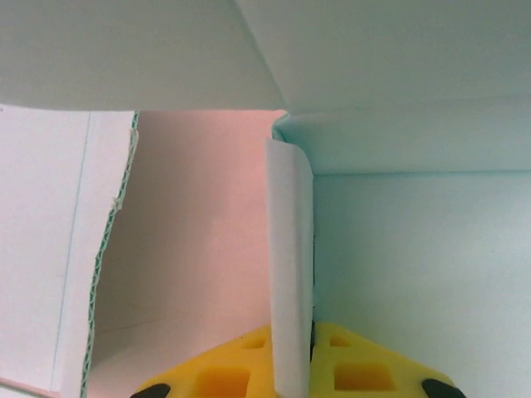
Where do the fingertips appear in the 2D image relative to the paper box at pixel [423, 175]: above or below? below
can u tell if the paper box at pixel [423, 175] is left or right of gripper right
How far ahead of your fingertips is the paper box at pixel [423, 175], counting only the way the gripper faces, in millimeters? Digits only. 22
